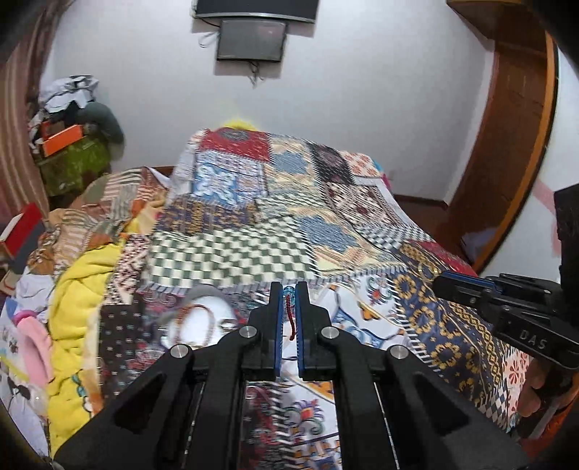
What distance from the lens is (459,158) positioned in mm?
1678

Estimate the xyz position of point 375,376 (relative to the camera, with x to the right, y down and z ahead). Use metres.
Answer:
(0.029, 0.049, 0.061)

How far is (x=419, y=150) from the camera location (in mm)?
1602

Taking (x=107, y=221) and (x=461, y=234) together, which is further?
(x=461, y=234)

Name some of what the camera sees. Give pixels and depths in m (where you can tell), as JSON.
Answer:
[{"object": "yellow blanket", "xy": [80, 282]}, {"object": "dark red cord", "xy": [290, 316]}, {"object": "box", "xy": [203, 291], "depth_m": 0.252}]

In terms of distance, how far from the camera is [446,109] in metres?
1.335

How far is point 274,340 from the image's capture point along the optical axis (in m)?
0.076

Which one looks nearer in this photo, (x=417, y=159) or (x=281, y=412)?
(x=281, y=412)

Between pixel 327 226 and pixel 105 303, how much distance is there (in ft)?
1.405

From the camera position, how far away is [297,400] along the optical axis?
0.186m

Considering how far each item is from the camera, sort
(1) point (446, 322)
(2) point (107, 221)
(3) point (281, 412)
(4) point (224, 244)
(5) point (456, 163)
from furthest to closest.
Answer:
1. (5) point (456, 163)
2. (2) point (107, 221)
3. (4) point (224, 244)
4. (1) point (446, 322)
5. (3) point (281, 412)

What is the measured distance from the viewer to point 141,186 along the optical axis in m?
0.782

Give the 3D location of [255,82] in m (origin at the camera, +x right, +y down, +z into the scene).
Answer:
(-0.219, -0.938, 1.148)

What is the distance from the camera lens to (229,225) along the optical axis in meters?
0.472

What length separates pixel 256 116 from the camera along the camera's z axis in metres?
1.301

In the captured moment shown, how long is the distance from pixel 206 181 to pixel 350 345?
0.545m

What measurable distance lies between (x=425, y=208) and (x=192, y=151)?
7.011ft

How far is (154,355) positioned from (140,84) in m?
1.579
